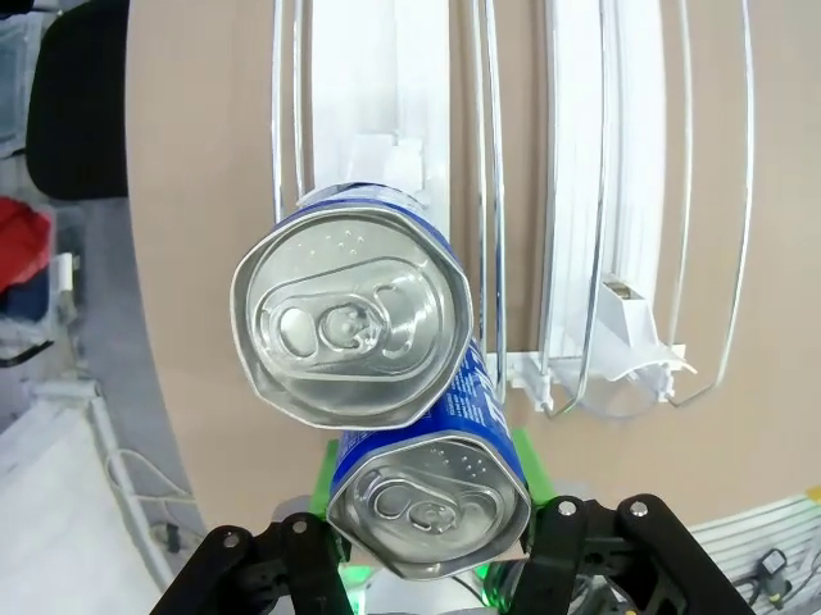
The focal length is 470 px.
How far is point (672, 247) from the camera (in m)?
0.24
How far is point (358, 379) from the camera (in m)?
0.10
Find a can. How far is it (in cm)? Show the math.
Pixel: (352, 308)
Edge pixels: (231, 306), (471, 306)
Size in pixels = 471 - 231 = 240 px
Physical size ≈ 5.1 cm
Depth = focal length * physical size / size in pixels = 470 * 5.1 / 240 = 10.0 cm
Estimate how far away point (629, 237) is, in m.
0.23
